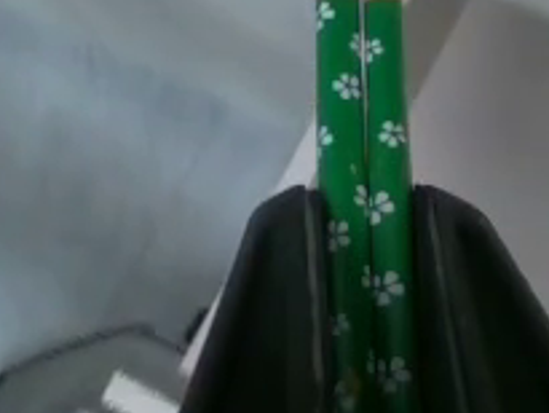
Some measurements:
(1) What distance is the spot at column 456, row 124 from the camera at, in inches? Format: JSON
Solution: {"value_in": 26}
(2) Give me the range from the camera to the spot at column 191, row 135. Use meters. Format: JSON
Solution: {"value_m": 1.11}
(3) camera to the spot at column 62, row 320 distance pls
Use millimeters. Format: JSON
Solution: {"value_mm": 1106}
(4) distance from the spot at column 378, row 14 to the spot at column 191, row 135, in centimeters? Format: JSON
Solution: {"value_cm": 97}
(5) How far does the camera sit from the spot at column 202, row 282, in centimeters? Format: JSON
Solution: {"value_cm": 107}
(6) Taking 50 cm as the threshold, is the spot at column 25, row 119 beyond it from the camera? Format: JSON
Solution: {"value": true}
